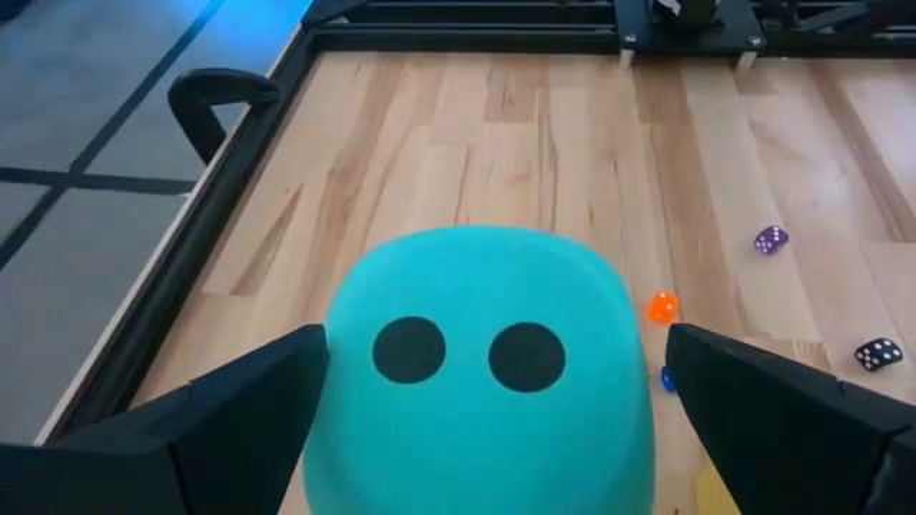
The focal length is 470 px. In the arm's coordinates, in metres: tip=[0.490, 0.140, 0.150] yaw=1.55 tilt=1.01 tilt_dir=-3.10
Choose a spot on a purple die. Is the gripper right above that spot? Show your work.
Purple die: at (770, 241)
Going straight down, the gripper lands at: (503, 342)
Error right in the image ≈ 0.179 m
Error up in the image ≈ 0.144 m
Image right, in the arm's axes = (cos(yaw), sin(yaw)) = (cos(1.55), sin(1.55)) = (0.021, 1.000)
Image up, in the arm's axes = (-sin(yaw), cos(yaw)) = (-1.000, 0.021)
Move = error right · image right + error up · image up = 0.179 · (0.021, 1.000) + 0.144 · (-1.000, 0.021) = (-0.140, 0.182) m
Goal = tip + move = (0.490, 0.140) + (-0.140, 0.182) = (0.350, 0.322) m
Length of the move = √((-0.140)² + 0.182²) = 0.230 m
Lined up (within 0.02 m)? 0.230 ≥ 0.02, so no
